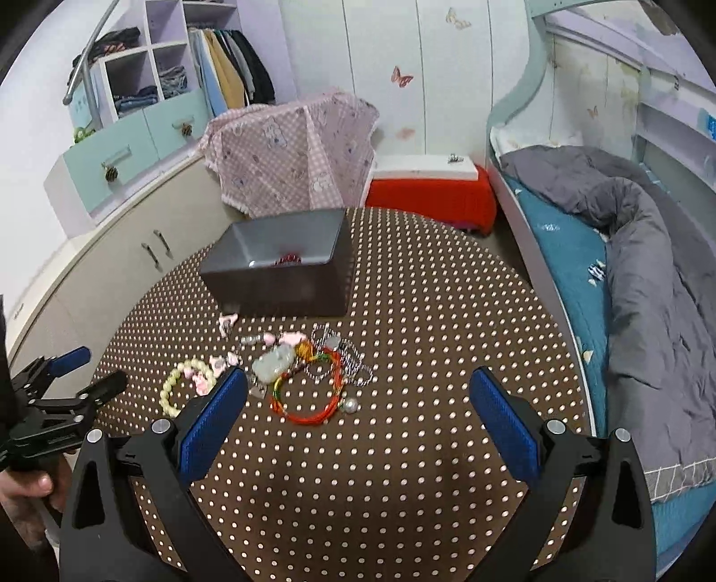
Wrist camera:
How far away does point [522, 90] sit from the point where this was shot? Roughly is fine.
1010 mm
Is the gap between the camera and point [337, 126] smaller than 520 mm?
nope
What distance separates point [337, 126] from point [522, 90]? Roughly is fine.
1077 mm
